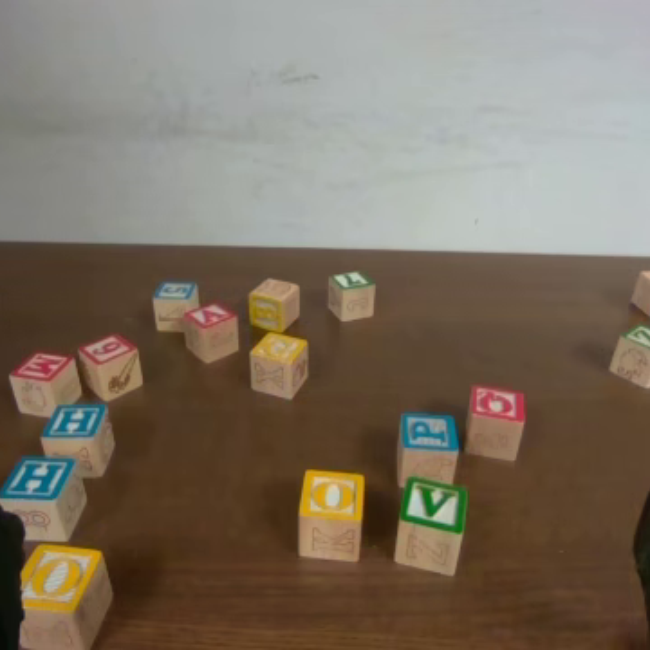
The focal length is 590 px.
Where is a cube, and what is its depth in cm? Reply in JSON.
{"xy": [333, 490], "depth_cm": 29.0}
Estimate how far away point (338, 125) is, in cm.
56.0
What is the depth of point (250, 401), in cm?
40.0
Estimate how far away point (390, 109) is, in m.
0.551
